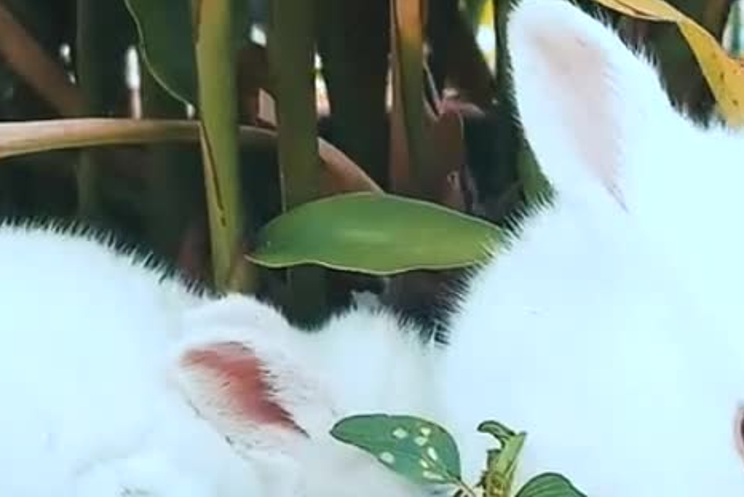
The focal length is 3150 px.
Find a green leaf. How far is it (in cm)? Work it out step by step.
Position in the image: (375, 237)
Edges: (261, 237), (500, 237)
Size in the image = 500 - 261 = 239 px
Actual size: about 5.2 cm
Distance from the camera = focal length * actual size / size in the image = 3150 * 5.2 / 239 = 68.5 cm
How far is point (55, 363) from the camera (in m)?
0.684
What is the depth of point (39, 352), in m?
0.685
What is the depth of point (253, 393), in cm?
67.3
